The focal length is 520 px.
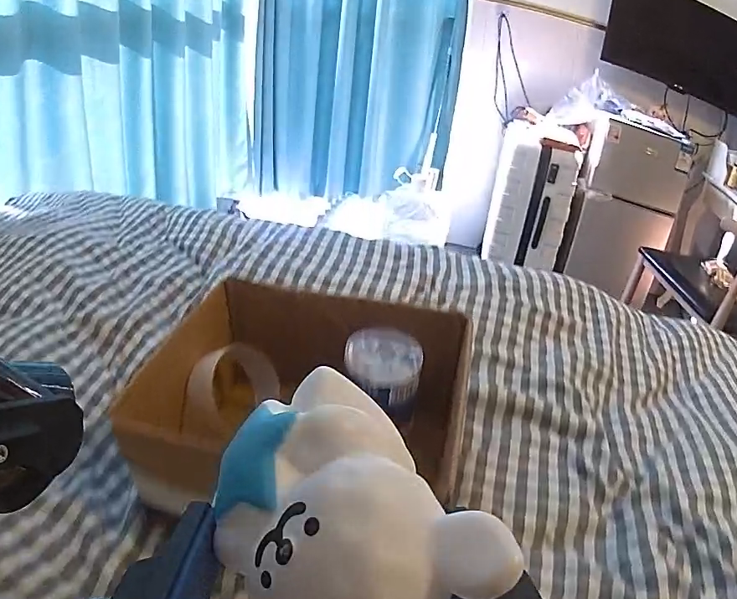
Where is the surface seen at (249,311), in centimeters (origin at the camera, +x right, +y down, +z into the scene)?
(-10.6, 0.9, 45.2)

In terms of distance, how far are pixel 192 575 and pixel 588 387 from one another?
519 mm

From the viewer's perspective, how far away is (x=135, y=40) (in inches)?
51.43

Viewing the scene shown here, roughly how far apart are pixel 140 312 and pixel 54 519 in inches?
10.66

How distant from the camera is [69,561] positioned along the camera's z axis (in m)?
0.281

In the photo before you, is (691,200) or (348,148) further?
(348,148)

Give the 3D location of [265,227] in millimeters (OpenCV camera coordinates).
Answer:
(-151, -109, 750)

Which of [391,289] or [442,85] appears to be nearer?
[391,289]

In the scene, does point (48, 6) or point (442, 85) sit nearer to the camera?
point (48, 6)

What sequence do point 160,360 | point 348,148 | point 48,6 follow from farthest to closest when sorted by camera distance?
point 348,148 > point 48,6 > point 160,360

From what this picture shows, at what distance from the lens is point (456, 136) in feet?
7.310

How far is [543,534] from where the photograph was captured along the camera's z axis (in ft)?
1.158

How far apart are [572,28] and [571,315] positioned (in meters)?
1.819

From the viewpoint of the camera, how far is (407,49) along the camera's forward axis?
7.001ft

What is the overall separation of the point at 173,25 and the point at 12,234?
1.226 meters

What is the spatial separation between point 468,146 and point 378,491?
7.599 feet

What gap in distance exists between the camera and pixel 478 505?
37.3cm

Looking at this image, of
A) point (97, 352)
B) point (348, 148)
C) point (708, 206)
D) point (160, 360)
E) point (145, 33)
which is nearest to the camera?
point (160, 360)

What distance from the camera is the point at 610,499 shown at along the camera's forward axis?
0.383 meters

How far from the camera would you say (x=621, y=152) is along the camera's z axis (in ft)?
5.625

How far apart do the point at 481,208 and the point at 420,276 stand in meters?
1.776

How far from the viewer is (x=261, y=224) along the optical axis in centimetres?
75.5

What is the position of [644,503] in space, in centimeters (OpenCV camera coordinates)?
(23.8, 16.1, 36.7)
